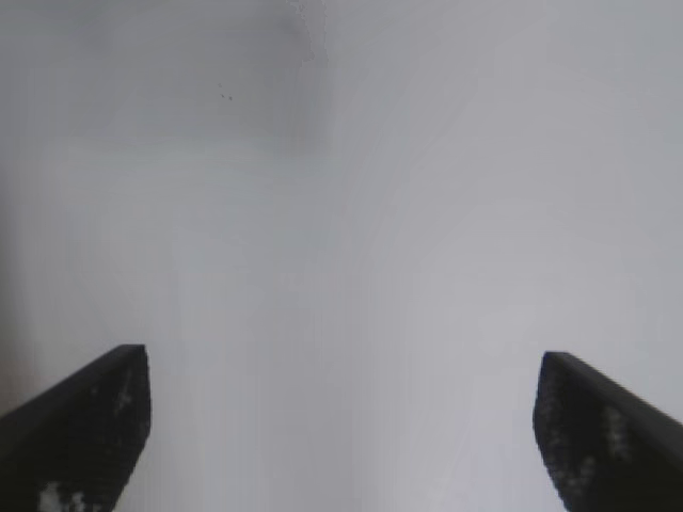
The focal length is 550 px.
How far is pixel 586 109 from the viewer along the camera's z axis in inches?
10.17

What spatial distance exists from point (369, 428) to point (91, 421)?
0.663ft

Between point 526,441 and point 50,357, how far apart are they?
24.2 cm

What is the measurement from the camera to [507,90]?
258 mm

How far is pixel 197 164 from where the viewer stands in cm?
26.4

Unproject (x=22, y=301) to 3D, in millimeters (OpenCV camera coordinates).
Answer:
(-159, 28, 274)

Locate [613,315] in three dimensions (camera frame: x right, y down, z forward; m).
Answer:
(0.130, 0.035, 0.268)

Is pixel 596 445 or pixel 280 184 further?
pixel 280 184

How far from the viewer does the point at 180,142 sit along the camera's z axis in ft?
0.86

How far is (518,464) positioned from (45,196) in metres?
0.27

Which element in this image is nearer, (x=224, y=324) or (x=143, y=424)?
(x=143, y=424)

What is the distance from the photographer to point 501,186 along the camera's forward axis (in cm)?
26.3

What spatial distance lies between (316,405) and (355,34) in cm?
18.2

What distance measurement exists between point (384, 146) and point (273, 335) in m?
0.11

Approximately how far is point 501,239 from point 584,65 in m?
0.09

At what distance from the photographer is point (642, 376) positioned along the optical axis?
0.27 metres

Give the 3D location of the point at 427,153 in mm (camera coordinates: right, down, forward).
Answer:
(39, -43, 262)

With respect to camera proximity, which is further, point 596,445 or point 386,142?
point 386,142

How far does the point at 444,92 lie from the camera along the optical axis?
258 millimetres

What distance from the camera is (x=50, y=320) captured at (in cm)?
27.5

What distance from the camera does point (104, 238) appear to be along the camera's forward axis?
10.60 inches
